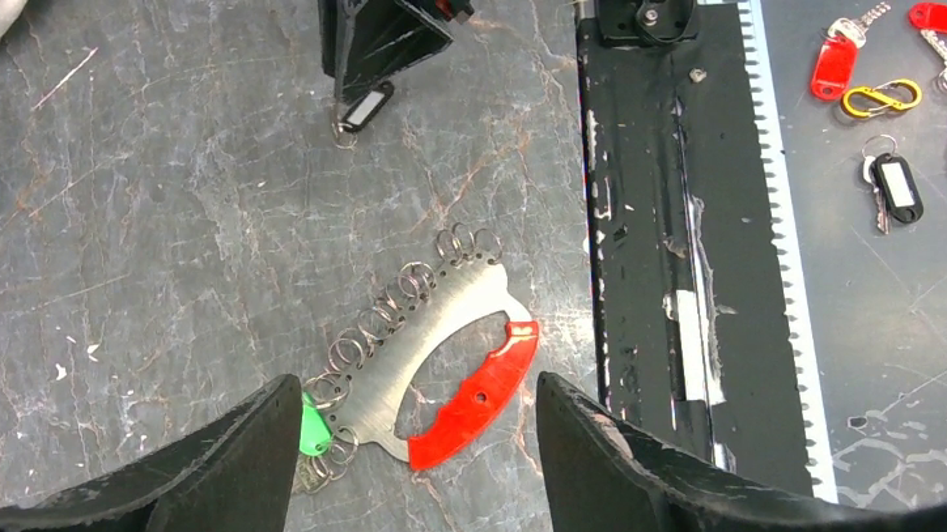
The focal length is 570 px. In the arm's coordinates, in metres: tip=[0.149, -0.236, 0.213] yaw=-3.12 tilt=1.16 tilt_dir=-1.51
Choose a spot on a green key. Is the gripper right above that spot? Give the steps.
Green key: at (315, 437)
Where the gripper would land: (455, 435)
Gap right in the picture ≈ -0.085 m
Gap up in the picture ≈ 0.000 m
Picture right, in the arm's axes = (cos(yaw), sin(yaw)) = (cos(-3.12), sin(-3.12)) = (-1.000, -0.022)
Picture up, in the arm's axes = (-sin(yaw), cos(yaw)) = (0.022, -1.000)
Move = gap right * picture right + gap up * picture up = -0.085 * (-1.000, -0.022) + 0.000 * (0.022, -1.000) = (0.085, 0.002) m
Target = tip + move = (0.149, -0.236) + (0.085, 0.002) = (0.234, -0.234) m
Length of the move = sqrt(0.085^2 + 0.002^2) = 0.085 m
Lined up (within 0.02 m)? 0.085 >= 0.02, so no
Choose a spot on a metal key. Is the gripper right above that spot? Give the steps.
Metal key: at (848, 26)
Where the gripper would land: (455, 435)
Gap right in the picture ≈ 0.281 m
Gap up in the picture ≈ 0.274 m
Picture right, in the arm's axes = (cos(yaw), sin(yaw)) = (cos(-3.12), sin(-3.12)) = (-1.000, -0.022)
Picture up, in the arm's axes = (-sin(yaw), cos(yaw)) = (0.022, -1.000)
Move = gap right * picture right + gap up * picture up = 0.281 * (-1.000, -0.022) + 0.274 * (0.022, -1.000) = (-0.275, -0.280) m
Target = tip + move = (0.149, -0.236) + (-0.275, -0.280) = (-0.126, -0.516) m
Length of the move = sqrt((-0.275)^2 + (-0.280)^2) = 0.392 m
Lined up (within 0.02 m)? 0.392 >= 0.02, so no
